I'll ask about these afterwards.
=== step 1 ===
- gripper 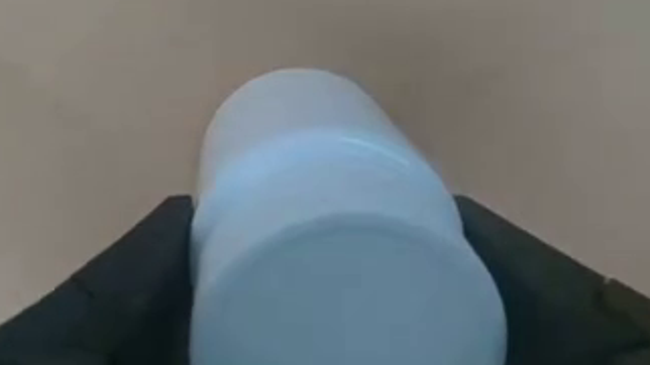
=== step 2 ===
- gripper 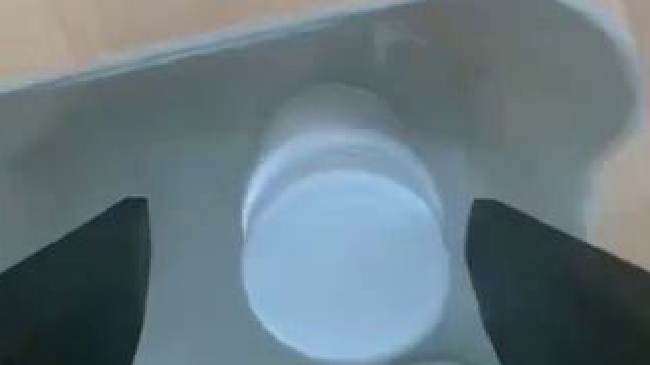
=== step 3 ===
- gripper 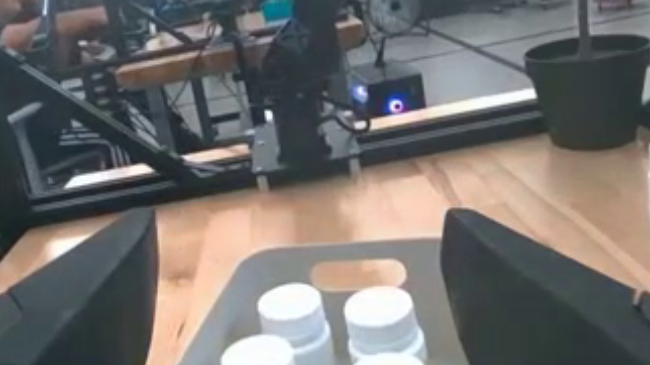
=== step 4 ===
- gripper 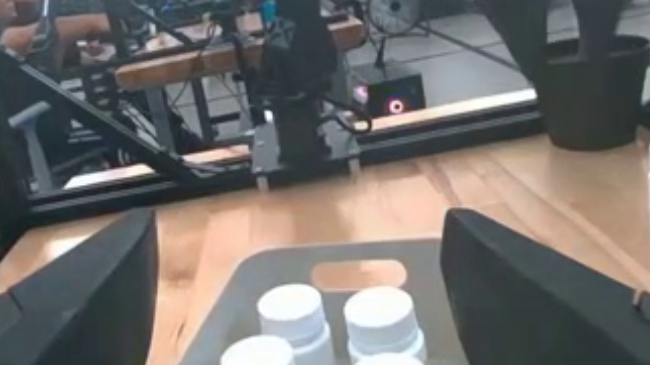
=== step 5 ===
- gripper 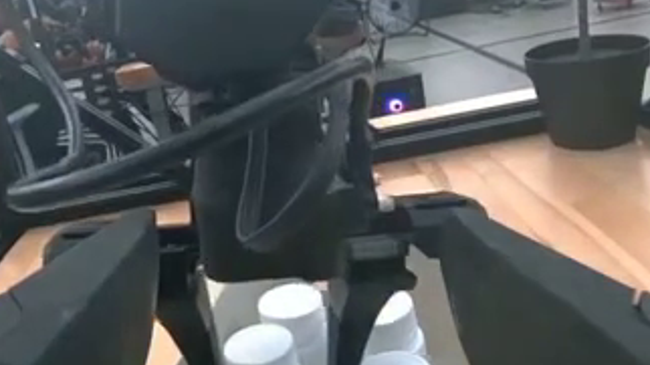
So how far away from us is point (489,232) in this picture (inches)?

3.9 in.

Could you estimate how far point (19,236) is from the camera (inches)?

29.3 in.

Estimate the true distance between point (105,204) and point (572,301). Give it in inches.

29.5 in.

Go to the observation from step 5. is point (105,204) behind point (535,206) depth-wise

Yes.

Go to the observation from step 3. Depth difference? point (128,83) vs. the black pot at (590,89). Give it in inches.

46.6 in.

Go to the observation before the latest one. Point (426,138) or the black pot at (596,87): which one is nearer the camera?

The black pot at (596,87).

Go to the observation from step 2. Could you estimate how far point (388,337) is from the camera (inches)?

4.5 in.

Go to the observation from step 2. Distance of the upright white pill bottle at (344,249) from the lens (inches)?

4.3 in.

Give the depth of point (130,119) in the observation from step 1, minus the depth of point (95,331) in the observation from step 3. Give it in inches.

2.3 in.

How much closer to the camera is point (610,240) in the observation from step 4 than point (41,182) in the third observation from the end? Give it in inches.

11.6 in.

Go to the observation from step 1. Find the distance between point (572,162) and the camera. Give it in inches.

5.6 in.

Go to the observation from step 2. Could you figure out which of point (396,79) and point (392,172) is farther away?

Point (396,79).

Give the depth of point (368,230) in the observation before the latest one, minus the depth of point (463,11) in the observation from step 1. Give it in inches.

19.2 in.

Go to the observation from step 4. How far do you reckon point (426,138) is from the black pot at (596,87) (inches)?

7.4 in.

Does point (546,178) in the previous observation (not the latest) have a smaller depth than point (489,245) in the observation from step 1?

No.

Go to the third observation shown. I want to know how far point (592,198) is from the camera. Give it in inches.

23.9 in.

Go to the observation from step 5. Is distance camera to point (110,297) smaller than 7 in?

Yes.

